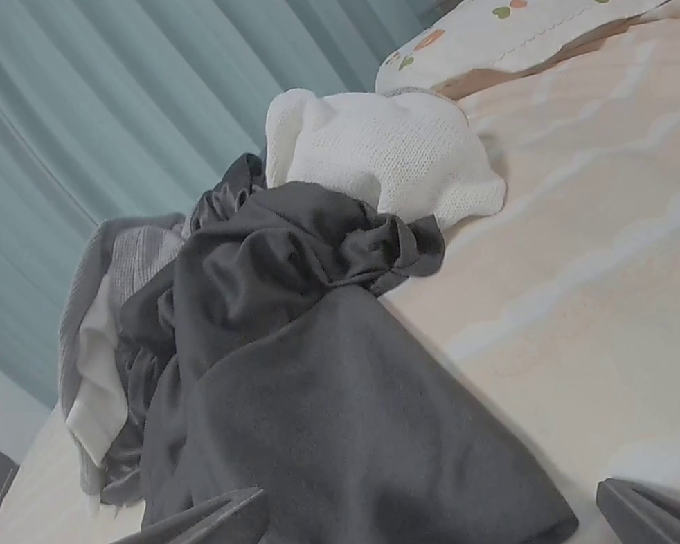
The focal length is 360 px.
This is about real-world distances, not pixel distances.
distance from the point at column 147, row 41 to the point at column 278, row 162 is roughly 1412 millimetres
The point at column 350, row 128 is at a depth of 224 millimetres.
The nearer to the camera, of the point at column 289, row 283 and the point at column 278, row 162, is the point at column 289, row 283.
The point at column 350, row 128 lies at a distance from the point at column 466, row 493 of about 209 millimetres.
